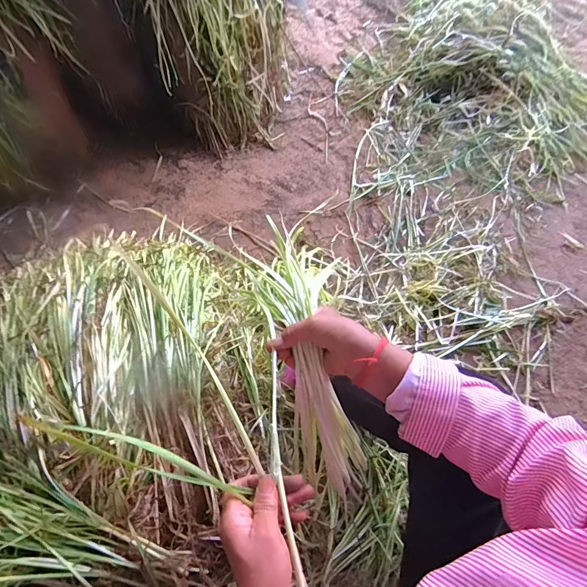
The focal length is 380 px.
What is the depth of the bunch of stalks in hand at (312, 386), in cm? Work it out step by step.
Edge pixels: (266, 215), (348, 489)
Physical span ≈ 36.4 cm
Span in pixels = √((348 − 266)² + (489 − 215)²) = 286 px
Distance = focal length × physical span / span in pixels = 380 × 36.4 / 286 = 48.4 cm
